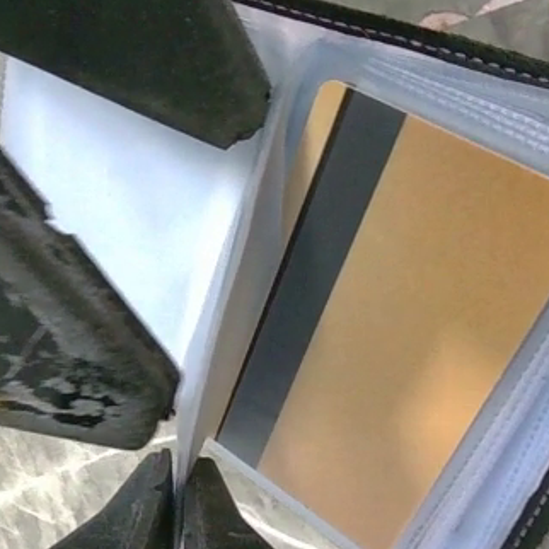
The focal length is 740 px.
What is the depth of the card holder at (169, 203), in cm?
15.2
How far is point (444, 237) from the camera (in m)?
0.130
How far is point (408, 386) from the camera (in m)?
0.143
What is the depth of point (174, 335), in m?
0.175
